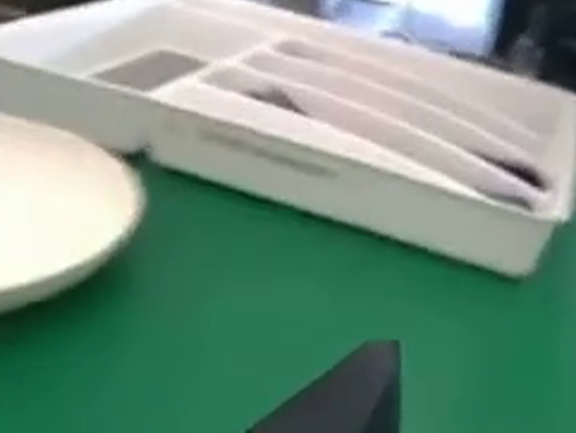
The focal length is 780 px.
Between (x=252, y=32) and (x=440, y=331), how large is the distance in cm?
39.5

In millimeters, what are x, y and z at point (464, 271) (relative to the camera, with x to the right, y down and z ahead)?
(102, 32, 440)

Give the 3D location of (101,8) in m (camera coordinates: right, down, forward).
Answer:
(-0.138, -0.159, 0.639)

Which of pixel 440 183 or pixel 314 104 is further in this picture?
pixel 314 104

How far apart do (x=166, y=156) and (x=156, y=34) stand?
0.784ft

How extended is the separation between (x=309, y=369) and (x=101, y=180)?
0.539 feet

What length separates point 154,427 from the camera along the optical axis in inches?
12.06

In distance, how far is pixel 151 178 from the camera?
0.49 metres

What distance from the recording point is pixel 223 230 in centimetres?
45.0

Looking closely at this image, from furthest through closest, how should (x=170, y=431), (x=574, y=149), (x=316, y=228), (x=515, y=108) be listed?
(x=515, y=108) > (x=574, y=149) > (x=316, y=228) > (x=170, y=431)

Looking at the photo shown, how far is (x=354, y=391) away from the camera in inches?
3.34

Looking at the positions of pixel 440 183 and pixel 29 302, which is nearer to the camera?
pixel 29 302

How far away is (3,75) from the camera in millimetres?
515

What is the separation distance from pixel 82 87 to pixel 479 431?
1.036 feet

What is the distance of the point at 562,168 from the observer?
1.665ft

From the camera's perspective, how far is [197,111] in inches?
18.75

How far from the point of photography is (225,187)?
0.50m

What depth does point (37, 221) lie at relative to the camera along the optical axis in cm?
42.3

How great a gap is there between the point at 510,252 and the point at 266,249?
139 mm

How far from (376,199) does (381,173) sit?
0.060 feet

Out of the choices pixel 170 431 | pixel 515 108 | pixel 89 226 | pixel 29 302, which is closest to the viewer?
pixel 170 431

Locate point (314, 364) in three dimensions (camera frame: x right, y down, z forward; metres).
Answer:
(0.012, 0.066, 0.348)

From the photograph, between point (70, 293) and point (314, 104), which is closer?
point (70, 293)
